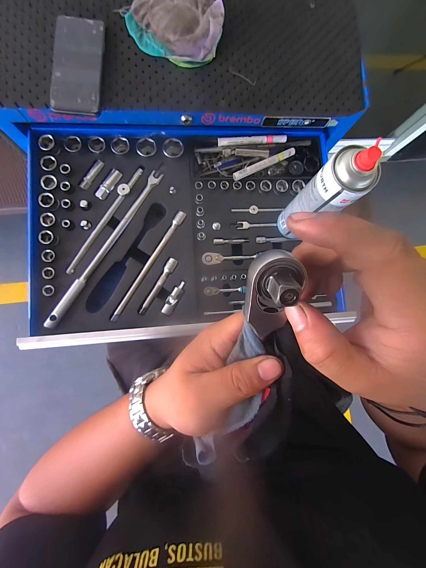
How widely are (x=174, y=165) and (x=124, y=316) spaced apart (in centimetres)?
31.5

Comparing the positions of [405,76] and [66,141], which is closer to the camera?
[66,141]

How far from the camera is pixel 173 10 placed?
37.0 cm

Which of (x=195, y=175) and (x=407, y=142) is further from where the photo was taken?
(x=407, y=142)

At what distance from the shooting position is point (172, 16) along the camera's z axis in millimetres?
365

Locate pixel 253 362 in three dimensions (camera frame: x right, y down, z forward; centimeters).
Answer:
(2.8, 5.4, 15.5)

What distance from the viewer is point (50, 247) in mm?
409

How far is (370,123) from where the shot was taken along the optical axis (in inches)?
62.86

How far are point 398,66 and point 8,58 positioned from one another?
204.0 centimetres

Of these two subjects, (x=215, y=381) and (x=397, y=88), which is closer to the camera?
(x=215, y=381)

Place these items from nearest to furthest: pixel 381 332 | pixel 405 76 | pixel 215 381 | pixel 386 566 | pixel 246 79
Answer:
pixel 381 332, pixel 215 381, pixel 386 566, pixel 246 79, pixel 405 76

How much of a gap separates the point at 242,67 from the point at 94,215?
37.7 cm

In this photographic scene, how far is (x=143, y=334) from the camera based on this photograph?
0.394 meters

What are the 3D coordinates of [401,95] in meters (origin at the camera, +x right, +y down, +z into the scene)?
(1.314, -1.314, 1.575)

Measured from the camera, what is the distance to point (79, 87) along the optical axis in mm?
355

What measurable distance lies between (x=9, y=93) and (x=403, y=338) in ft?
1.877

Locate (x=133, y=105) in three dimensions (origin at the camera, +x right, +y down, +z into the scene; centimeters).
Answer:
(-13.2, -29.8, 37.7)

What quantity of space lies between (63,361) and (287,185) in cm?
133.0

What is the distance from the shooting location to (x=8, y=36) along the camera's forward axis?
14.14 inches

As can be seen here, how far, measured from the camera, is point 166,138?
446mm

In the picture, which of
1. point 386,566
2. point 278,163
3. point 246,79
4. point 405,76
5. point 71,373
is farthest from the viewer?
point 405,76

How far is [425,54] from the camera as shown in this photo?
4.219ft

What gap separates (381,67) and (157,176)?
1.902 metres
